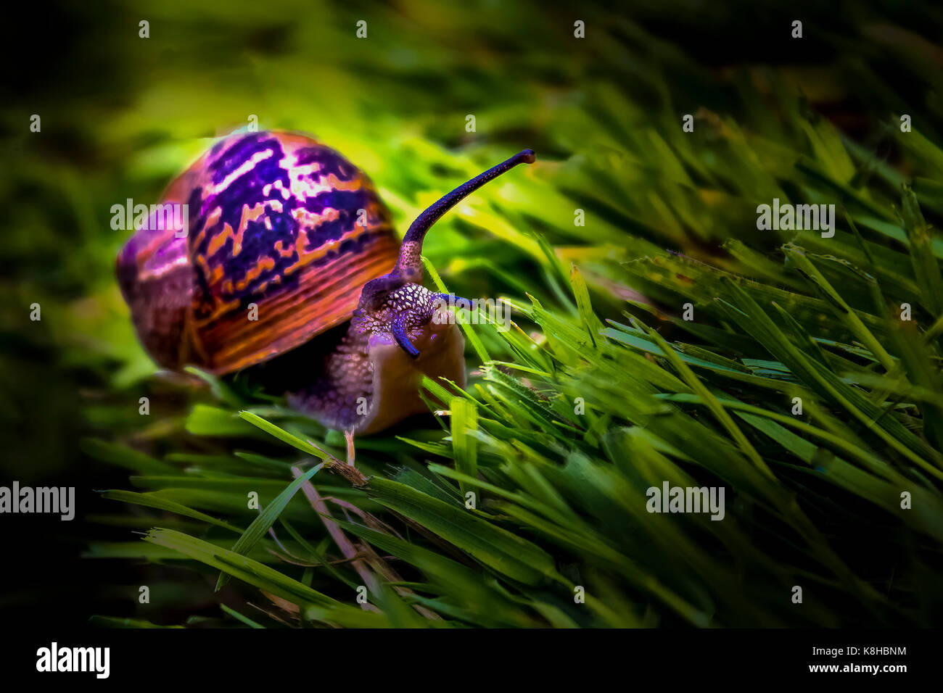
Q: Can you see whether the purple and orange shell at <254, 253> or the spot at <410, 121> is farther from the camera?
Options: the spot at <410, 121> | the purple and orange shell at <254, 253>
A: the spot at <410, 121>
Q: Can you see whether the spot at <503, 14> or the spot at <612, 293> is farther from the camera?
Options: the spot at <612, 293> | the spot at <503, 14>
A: the spot at <503, 14>
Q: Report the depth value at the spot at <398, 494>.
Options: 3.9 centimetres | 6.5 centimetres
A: 6.5 centimetres
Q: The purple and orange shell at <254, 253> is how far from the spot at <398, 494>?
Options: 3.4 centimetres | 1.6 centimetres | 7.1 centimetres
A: 3.4 centimetres
